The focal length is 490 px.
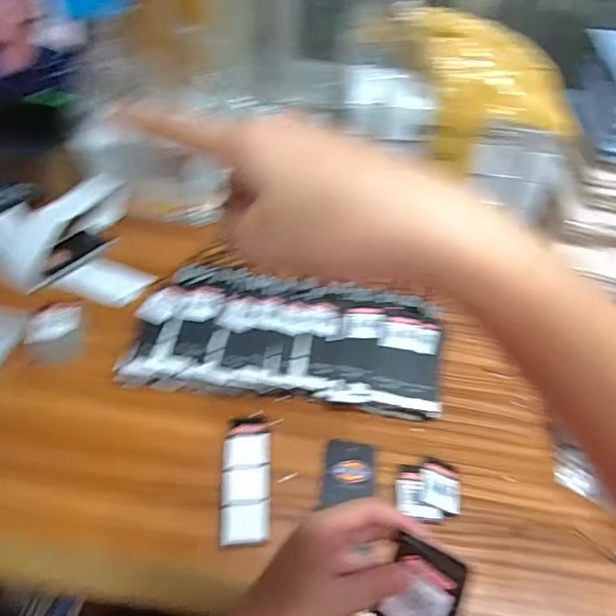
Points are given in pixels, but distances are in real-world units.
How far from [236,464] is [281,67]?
23.98 inches

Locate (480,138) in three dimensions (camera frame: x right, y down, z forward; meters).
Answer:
(0.217, -0.213, 0.592)

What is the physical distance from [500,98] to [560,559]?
1.637 ft

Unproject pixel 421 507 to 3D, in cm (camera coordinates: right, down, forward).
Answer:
(10.7, 18.4, 46.5)

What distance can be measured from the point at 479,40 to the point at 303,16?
1.023 feet

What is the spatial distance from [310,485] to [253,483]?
0.054 m

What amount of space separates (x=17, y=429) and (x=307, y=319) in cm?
30.8

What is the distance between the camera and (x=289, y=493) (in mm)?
470

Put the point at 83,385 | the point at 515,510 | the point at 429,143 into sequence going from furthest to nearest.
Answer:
the point at 429,143 > the point at 83,385 > the point at 515,510

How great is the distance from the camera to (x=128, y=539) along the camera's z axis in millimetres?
494

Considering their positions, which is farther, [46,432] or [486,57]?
[486,57]

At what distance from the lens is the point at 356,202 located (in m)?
0.157

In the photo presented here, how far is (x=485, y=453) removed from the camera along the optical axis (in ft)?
1.659

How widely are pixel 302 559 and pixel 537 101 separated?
0.567m

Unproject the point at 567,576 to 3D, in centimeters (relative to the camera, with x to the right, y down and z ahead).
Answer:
(23.0, 23.7, 44.1)

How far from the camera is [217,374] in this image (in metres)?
0.539

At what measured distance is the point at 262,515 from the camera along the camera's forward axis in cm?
45.7

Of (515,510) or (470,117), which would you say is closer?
(515,510)

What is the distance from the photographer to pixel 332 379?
54.2cm

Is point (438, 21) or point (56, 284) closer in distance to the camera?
point (438, 21)

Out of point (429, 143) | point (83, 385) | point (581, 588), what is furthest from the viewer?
point (429, 143)

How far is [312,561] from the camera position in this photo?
31.5 cm

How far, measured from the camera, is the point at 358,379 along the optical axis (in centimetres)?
54.3
